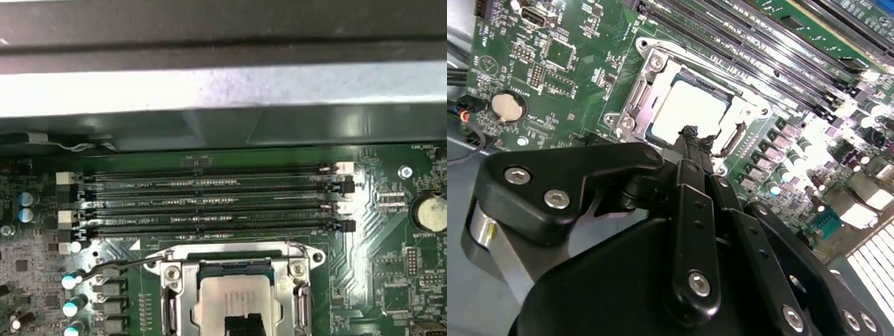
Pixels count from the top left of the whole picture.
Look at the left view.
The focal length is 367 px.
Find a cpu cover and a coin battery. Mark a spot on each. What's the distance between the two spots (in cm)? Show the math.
Cpu cover: pixel (172, 295), depth ~ 20.5 cm
Coin battery: pixel (433, 211), depth ~ 20.2 cm
Difference in the image plane ~ 15.3 cm
Depth difference = 20.5 - 20.2 = 0.3 cm
Total distance = sqrt(difference in the image plane**2 + depth difference**2) = sqrt(15.3**2 + 0.3**2) = 15.3 cm
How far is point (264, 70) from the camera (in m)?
0.059
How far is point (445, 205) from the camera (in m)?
0.202
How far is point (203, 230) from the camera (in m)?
0.206
